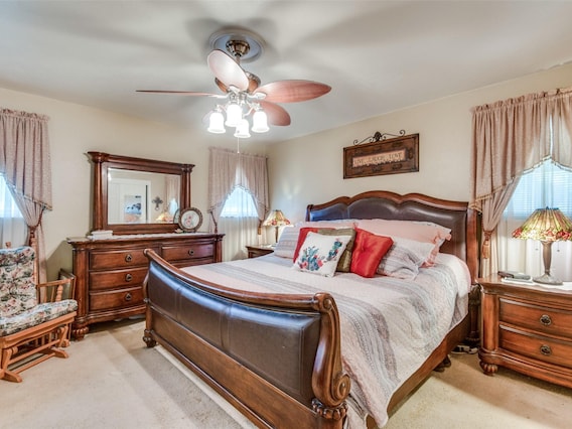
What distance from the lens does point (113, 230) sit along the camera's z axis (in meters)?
3.36

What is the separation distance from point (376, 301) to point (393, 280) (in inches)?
21.7

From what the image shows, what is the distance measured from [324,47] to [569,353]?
2675 millimetres

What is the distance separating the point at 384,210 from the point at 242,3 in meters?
2.49

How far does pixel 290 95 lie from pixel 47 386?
2.71 m

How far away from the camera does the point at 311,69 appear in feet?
7.86

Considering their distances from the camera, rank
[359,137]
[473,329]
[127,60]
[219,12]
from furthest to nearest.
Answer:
[359,137], [473,329], [127,60], [219,12]

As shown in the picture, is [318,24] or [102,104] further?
[102,104]

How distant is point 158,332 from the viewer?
7.99 ft

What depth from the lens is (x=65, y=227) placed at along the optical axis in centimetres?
310

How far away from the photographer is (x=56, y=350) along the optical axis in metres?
2.39

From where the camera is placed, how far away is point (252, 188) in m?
4.66

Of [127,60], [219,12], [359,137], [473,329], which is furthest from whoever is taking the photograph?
[359,137]

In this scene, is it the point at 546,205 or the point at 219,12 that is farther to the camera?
the point at 546,205

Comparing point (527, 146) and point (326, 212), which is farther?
point (326, 212)

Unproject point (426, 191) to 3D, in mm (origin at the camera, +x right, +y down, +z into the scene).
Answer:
(1528, -248, 3208)

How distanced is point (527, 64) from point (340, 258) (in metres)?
2.15

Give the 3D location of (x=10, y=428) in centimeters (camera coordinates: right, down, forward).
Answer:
(-158, 123, 158)

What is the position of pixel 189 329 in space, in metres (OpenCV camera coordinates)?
(-0.68, 0.81, 1.98)

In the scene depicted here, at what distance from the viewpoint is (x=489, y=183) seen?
8.88 ft

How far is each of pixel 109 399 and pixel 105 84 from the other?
2.60 metres

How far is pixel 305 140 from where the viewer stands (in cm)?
440

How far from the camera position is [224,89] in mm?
2111
